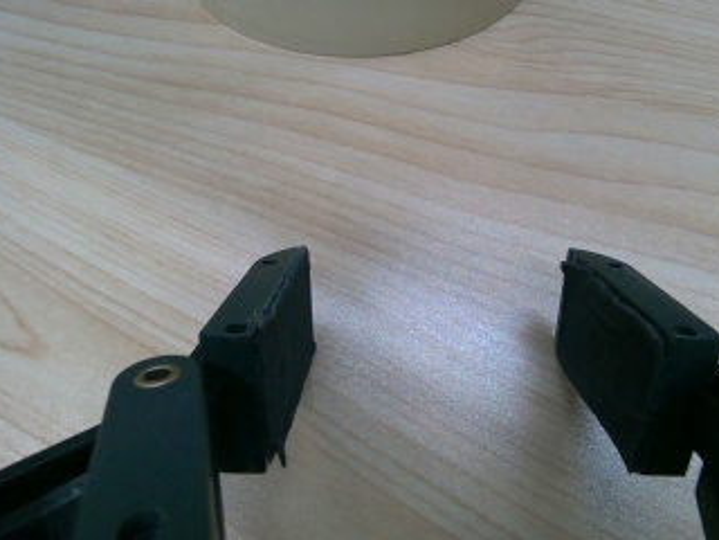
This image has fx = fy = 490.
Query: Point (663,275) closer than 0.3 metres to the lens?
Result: yes
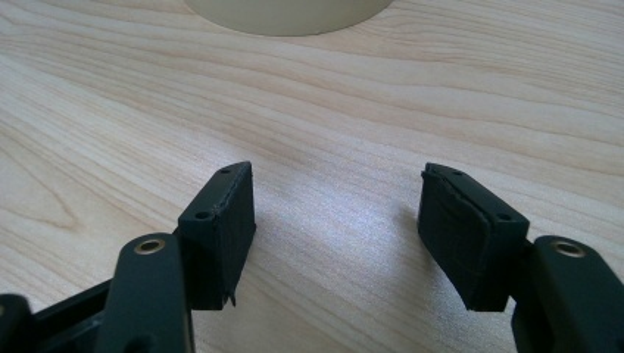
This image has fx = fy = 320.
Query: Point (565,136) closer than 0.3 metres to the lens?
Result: yes
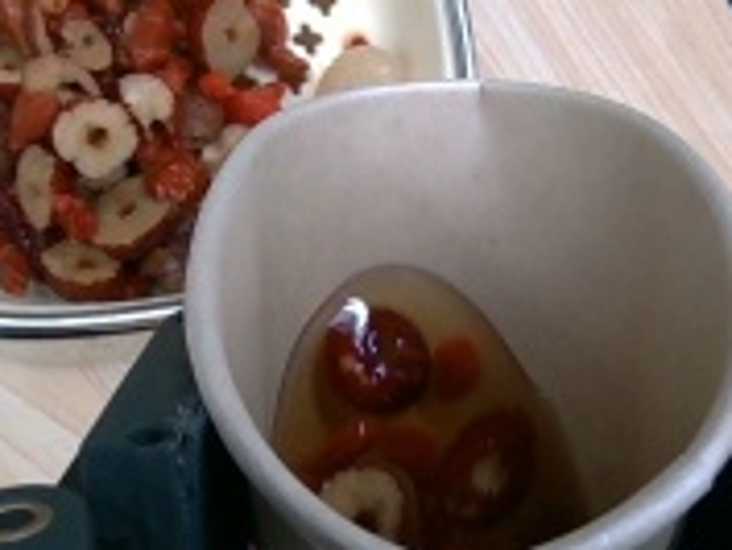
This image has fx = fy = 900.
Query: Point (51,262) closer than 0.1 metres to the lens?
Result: no
